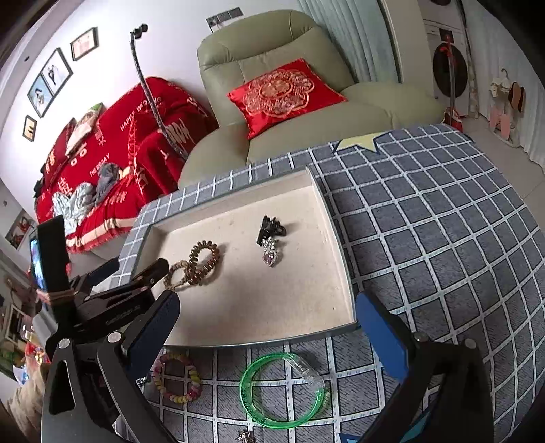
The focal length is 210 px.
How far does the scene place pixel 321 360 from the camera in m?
0.15

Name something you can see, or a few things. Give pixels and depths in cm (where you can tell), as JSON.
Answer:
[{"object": "beige tray", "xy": [344, 269], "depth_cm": 16.9}, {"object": "crystal pendant", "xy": [270, 256], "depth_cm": 23.1}, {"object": "green bangle", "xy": [282, 391]}, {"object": "tablecloth", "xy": [425, 238], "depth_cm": 18.0}, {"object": "brown coil hair tie", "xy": [204, 262]}, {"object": "pastel bead bracelet", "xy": [177, 378]}]

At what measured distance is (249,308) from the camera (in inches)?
8.21

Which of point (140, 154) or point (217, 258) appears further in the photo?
point (140, 154)

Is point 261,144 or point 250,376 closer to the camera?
point 250,376

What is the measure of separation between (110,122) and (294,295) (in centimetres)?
172.1

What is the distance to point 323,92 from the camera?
66.7 cm

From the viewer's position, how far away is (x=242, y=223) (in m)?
0.29

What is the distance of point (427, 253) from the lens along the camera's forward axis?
0.17 metres

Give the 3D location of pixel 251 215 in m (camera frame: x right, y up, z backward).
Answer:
(-0.021, 0.025, -0.295)

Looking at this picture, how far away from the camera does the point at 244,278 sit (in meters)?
0.23

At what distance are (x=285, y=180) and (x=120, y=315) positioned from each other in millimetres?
255

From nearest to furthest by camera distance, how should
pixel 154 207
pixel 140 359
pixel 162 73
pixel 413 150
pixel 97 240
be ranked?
pixel 140 359 < pixel 413 150 < pixel 154 207 < pixel 97 240 < pixel 162 73

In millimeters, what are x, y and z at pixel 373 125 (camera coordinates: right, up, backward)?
(315, 319, -504)

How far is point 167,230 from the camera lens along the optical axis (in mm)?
347

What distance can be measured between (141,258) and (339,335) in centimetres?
30.6

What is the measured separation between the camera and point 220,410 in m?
0.15

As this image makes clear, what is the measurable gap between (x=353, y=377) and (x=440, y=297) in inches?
4.31
